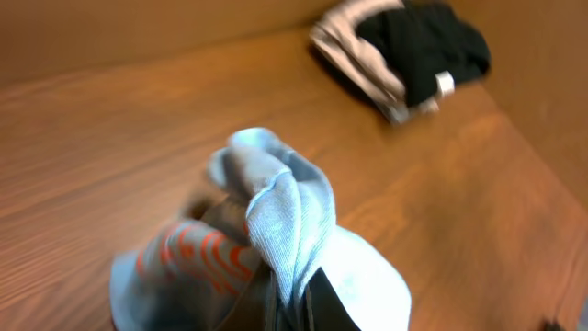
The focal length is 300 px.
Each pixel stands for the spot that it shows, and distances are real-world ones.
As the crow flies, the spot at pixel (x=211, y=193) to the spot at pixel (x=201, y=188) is 0.6 inches.
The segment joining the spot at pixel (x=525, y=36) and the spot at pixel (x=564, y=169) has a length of 14.3 inches.
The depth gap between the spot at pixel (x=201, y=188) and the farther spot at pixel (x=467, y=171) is 9.8 inches.
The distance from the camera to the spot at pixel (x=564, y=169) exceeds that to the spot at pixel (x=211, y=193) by 14.6 inches.
